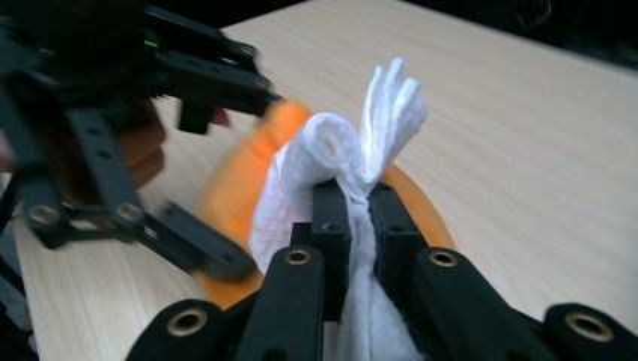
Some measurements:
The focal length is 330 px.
The range from the camera to pixel (x=86, y=182) is 0.122 metres.
Taking pixel (x=53, y=260) as the reference, pixel (x=354, y=115) is farther away by 0.109 metres.
distance from the white wipe near (x=354, y=142) to pixel (x=53, y=260) is roughly 0.255 metres
The depth of pixel (x=298, y=62) is 0.429 metres.
The image puts the white wipe near (x=354, y=142) at a depth of 0.095 metres.
Seen from the camera, pixel (x=617, y=33) lies at a depth of 1.589 metres.
